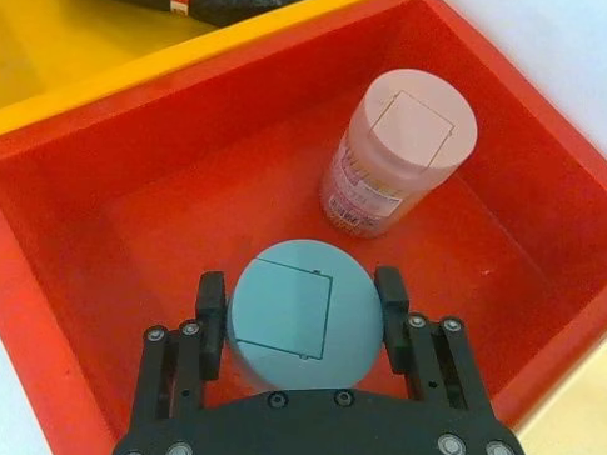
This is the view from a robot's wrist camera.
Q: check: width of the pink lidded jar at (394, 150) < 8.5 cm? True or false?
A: True.
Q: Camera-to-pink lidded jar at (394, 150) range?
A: About 19.1 cm from the camera.
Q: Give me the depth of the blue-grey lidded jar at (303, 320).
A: About 15.2 cm.
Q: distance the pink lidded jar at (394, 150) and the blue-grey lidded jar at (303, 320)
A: That's roughly 7.7 cm.
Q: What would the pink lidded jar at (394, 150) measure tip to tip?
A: That's around 8.3 cm.
